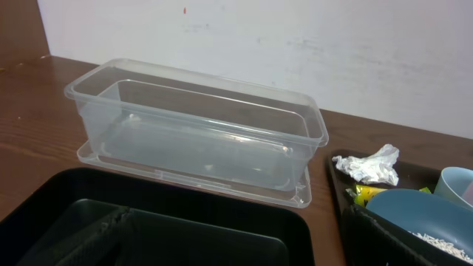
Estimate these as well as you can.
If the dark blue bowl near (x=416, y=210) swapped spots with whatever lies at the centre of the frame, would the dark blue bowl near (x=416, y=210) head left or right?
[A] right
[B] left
[B] left
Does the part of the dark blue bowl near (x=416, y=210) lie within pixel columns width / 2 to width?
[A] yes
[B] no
[A] yes
